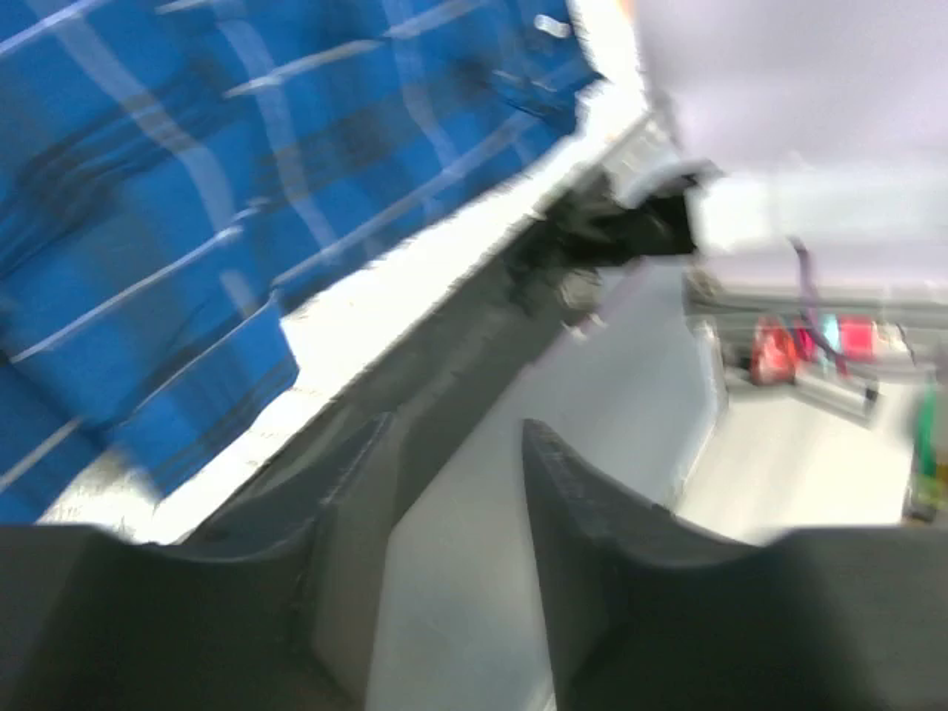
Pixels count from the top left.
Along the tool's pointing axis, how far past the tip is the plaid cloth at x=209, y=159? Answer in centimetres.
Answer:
~18.2 centimetres.
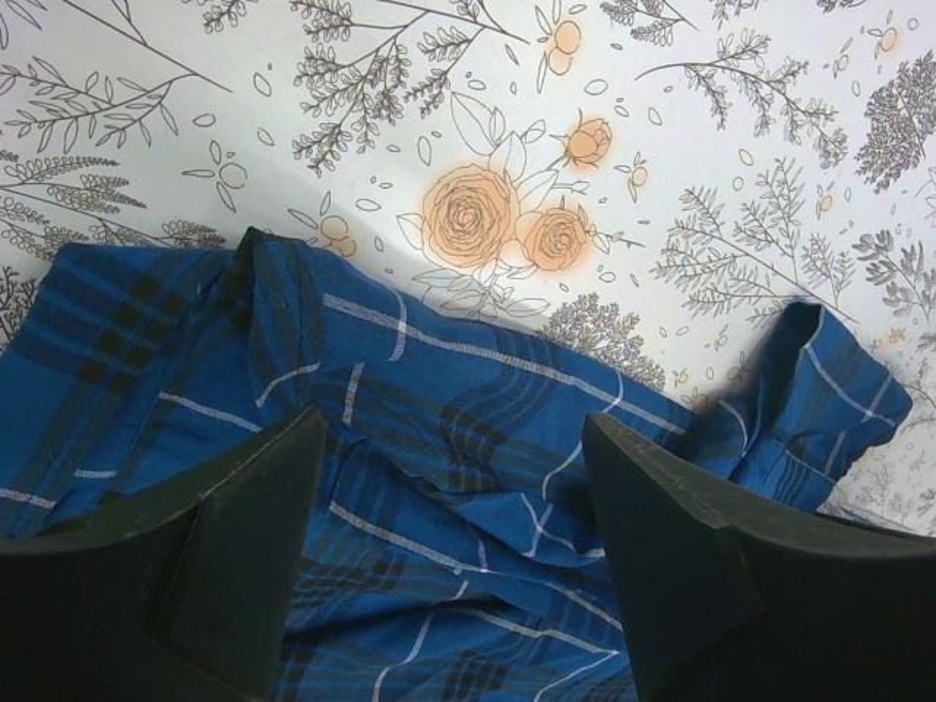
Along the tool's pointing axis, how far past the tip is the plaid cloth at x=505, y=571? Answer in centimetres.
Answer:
~0.7 centimetres.
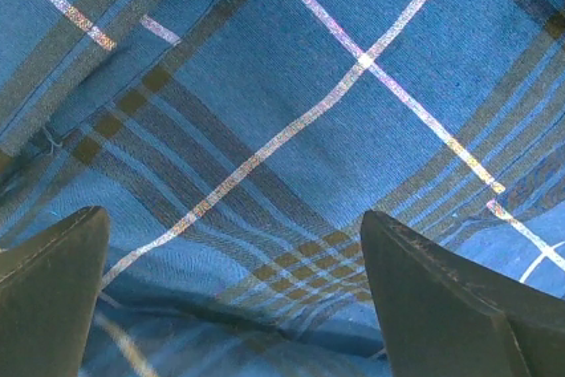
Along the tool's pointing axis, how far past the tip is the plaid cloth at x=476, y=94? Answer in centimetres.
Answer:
~3.6 centimetres.
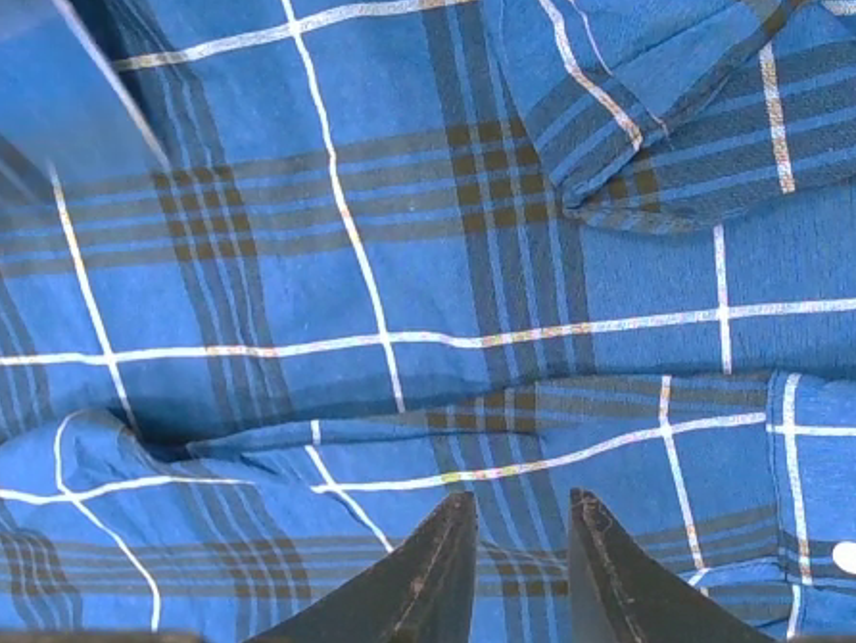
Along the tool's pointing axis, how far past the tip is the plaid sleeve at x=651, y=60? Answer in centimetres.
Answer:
~12.2 centimetres.
